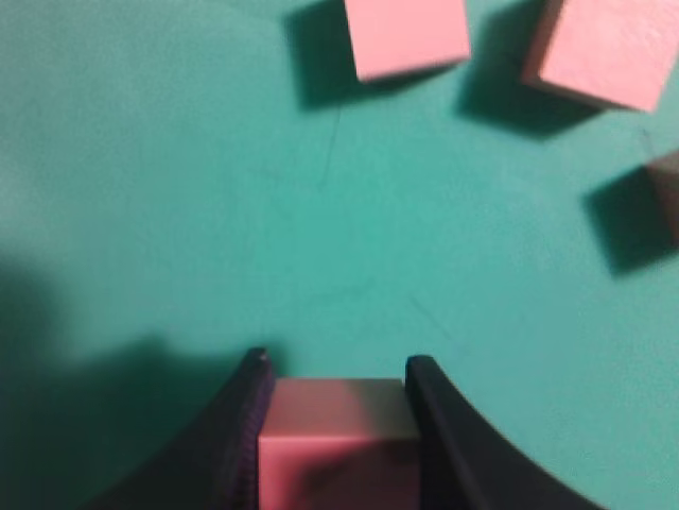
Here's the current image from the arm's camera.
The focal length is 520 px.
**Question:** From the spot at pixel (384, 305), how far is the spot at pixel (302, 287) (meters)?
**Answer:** approx 0.031 meters

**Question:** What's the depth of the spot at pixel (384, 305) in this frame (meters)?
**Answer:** 0.191 meters.

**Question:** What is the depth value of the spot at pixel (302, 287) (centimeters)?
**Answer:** Depth: 19.5 centimeters.

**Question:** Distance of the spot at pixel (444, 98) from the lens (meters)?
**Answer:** I'd estimate 0.170 meters.

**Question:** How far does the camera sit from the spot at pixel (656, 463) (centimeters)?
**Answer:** Depth: 19.1 centimeters.

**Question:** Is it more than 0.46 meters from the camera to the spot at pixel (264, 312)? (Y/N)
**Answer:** N

